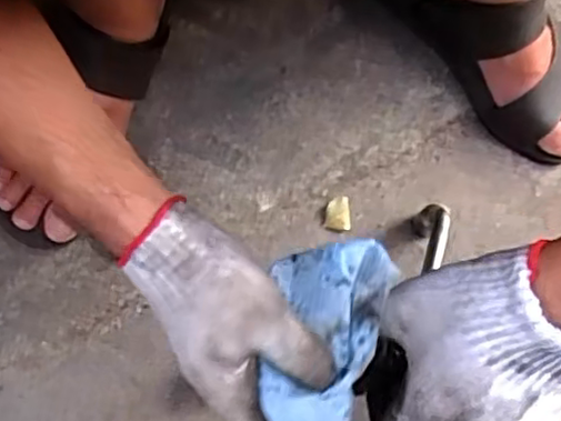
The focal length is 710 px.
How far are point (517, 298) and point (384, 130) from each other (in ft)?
1.15

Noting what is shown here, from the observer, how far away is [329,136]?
25.19 inches

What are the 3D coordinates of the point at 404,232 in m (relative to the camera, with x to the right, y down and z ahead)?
(0.105, 0.021, 0.635)

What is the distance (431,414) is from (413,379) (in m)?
0.02

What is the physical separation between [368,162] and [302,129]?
67mm

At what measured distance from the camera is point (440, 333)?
13.56 inches

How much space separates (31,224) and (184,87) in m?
0.18

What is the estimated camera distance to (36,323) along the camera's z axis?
0.54m

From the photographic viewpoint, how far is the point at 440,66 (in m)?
0.69

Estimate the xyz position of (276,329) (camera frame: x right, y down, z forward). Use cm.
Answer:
(-0.3, 5.7, 33.2)

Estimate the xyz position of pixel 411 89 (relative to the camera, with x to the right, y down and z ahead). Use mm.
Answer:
(114, -106, 670)

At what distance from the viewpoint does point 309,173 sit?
632 millimetres

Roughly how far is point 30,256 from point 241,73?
24.0cm

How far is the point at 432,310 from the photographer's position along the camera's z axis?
1.152ft

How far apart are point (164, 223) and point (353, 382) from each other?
12.5cm

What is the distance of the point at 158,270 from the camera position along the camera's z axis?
33.9 cm

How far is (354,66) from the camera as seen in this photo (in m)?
0.66

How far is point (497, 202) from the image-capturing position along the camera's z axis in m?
0.67
